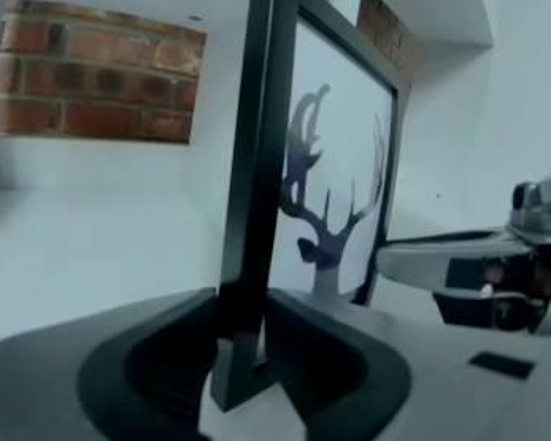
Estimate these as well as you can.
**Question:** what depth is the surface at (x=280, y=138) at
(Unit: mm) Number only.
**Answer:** 93

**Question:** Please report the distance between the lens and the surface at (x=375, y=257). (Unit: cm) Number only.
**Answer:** 17.6

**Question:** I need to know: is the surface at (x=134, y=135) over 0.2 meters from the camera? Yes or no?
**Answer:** yes

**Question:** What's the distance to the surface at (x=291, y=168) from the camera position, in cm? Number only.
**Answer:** 10.6

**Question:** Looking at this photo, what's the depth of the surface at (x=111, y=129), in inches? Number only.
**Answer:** 11.9

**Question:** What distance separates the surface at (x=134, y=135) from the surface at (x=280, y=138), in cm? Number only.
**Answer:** 34.4

